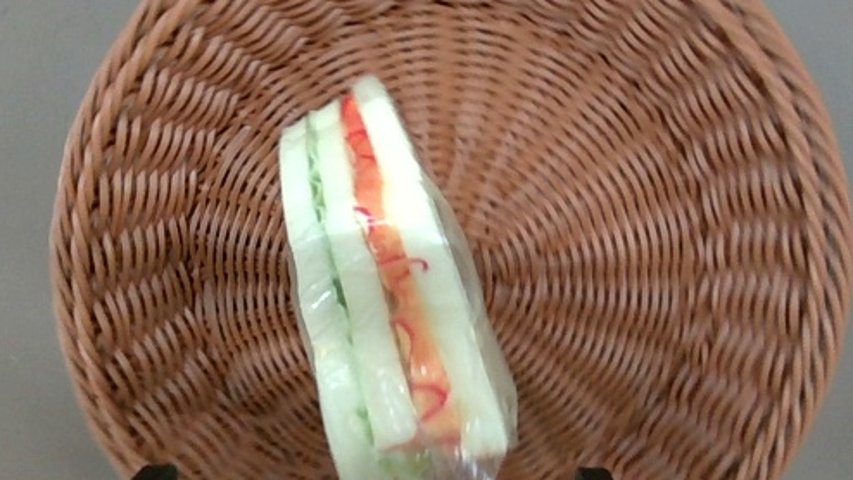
Operator: How much lateral travel brings the tool tip in line with the basket at [617, 118]? Tell me briefly.
Robot: Looks like 3.5 in right.
Operator: How far to go forward till I'm level with the basket at [617, 118]? Tell me briefly.
Robot: Looks like 4.9 in.
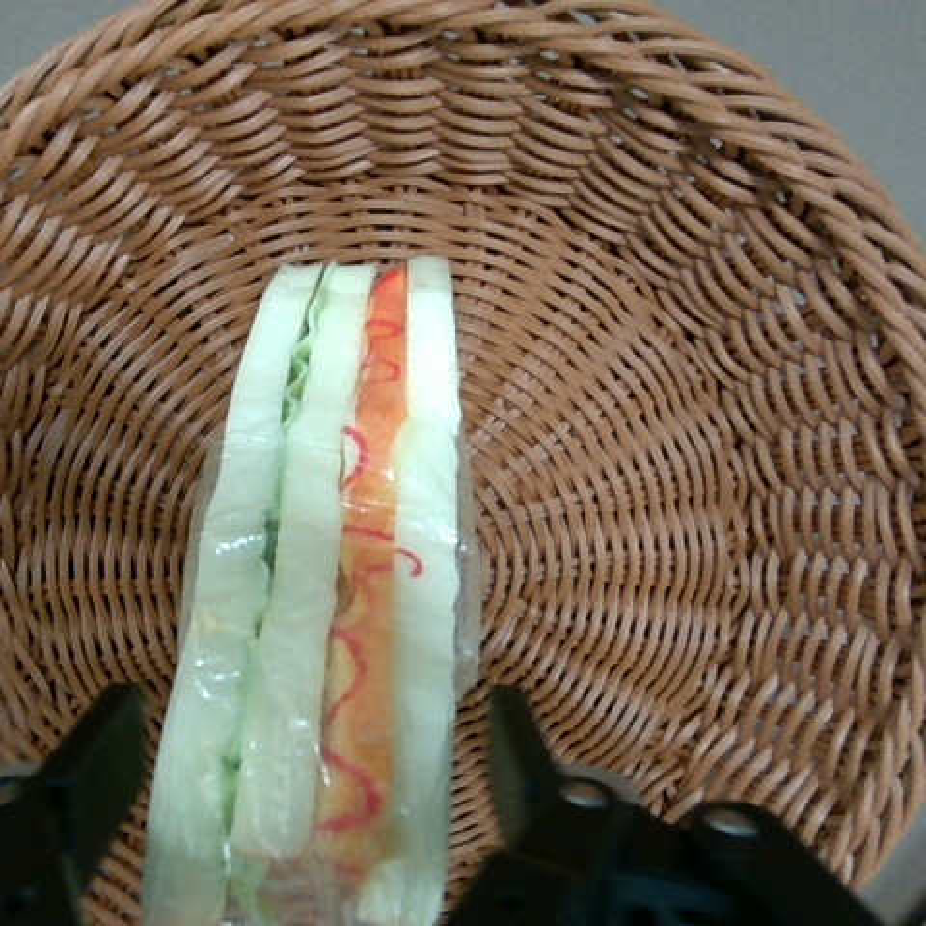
Operator: How much lateral travel brings the tool tip in line with the basket at [724, 433]? Tell me briefly.
Robot: Looks like 4.5 in right.
Operator: How far to go forward till I'm level with the basket at [724, 433]? Tell me briefly.
Robot: Looks like 2.6 in.
